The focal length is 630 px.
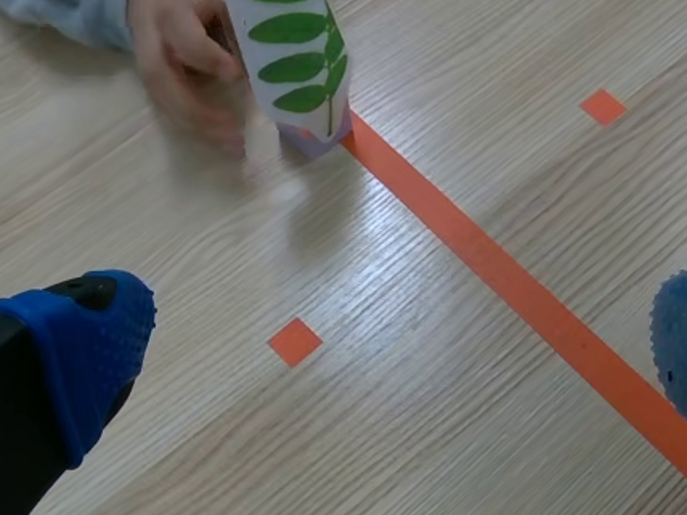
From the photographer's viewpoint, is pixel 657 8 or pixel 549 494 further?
pixel 657 8

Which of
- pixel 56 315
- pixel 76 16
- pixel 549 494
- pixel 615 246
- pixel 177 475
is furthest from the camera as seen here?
pixel 76 16

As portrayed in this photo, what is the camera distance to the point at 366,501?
272 mm

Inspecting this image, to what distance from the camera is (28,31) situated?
440 mm

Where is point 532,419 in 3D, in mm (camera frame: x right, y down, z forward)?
(84, 72, 278)

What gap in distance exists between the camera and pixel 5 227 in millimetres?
367

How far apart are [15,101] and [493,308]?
329 mm

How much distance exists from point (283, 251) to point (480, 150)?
4.77 inches

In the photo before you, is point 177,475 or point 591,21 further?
point 591,21

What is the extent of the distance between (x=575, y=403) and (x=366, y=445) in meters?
0.095

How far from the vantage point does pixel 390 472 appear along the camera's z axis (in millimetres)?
276

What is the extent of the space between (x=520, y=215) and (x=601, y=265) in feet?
0.154

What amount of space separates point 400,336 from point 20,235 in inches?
8.92

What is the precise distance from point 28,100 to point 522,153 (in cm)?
31.1

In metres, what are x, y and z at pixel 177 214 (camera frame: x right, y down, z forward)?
(-0.093, -0.024, 0.355)

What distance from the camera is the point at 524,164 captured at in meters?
0.339

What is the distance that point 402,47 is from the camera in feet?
1.272

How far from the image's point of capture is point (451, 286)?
312 millimetres

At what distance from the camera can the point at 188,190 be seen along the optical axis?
0.361 meters

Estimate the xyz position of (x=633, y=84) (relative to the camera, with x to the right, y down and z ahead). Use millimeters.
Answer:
(163, -98, 353)

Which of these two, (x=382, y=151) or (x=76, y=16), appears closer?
(x=382, y=151)

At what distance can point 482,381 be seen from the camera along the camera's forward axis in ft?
0.947

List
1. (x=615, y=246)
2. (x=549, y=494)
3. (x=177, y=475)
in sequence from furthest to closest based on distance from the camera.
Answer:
(x=615, y=246), (x=177, y=475), (x=549, y=494)
